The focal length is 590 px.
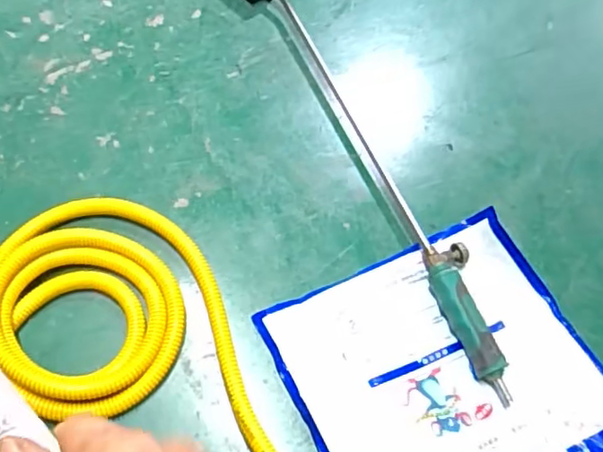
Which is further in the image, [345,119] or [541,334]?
[345,119]

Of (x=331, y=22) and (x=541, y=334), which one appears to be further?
(x=331, y=22)

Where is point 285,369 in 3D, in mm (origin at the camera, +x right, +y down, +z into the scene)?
(-16, 143, 580)

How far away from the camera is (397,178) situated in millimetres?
707

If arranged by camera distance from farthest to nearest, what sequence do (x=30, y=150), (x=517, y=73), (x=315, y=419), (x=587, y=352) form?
(x=517, y=73) > (x=30, y=150) > (x=587, y=352) > (x=315, y=419)

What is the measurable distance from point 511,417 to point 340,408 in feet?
0.55

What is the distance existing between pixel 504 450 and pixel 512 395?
0.187 feet

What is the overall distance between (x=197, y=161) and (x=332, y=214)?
172 mm

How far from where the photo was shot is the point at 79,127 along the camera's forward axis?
0.71 metres

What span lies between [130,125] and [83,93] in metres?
0.08

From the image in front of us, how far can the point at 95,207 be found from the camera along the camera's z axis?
646 millimetres

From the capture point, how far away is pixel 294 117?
28.95 inches

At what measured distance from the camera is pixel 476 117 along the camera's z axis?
0.75 m

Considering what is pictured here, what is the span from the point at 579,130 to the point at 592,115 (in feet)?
0.11

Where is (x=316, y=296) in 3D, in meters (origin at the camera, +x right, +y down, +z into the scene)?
(0.015, 0.074, 0.618)

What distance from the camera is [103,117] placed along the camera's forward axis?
2.360ft

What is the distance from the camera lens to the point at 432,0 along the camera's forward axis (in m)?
0.83

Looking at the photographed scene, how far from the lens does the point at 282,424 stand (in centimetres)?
56.7

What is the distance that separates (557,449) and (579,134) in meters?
0.37

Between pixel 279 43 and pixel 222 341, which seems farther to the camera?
pixel 279 43

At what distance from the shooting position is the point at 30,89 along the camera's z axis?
0.73m

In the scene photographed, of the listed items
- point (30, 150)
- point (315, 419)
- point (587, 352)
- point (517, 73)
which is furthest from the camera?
point (517, 73)

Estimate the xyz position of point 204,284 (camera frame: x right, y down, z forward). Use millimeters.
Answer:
(-105, 63, 621)
